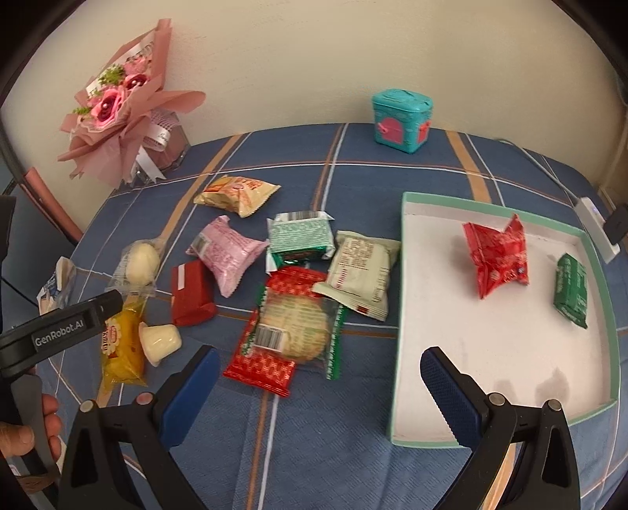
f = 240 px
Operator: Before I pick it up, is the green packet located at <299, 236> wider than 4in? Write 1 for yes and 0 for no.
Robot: 0
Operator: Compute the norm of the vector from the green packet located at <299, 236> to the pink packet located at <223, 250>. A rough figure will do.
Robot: 3in
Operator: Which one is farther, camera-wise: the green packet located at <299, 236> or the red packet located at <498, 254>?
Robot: the green packet
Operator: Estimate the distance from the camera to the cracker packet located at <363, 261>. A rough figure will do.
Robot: 8in
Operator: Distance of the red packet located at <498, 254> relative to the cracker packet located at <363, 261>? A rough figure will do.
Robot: 5in
